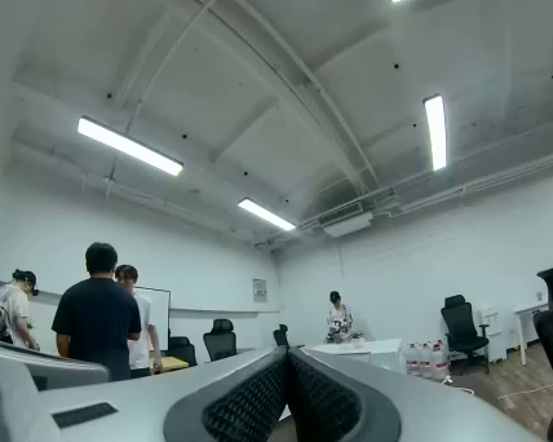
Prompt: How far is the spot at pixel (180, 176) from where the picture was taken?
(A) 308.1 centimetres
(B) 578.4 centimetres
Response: (A) 308.1 centimetres

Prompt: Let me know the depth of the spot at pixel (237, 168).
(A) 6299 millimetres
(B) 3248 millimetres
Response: (B) 3248 millimetres

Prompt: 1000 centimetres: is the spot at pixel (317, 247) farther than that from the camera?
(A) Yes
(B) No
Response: (B) No

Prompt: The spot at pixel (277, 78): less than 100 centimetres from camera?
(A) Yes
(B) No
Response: (B) No

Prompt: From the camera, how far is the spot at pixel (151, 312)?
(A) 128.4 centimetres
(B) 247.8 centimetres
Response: (B) 247.8 centimetres

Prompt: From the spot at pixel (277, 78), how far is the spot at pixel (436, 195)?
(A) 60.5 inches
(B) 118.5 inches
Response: (B) 118.5 inches

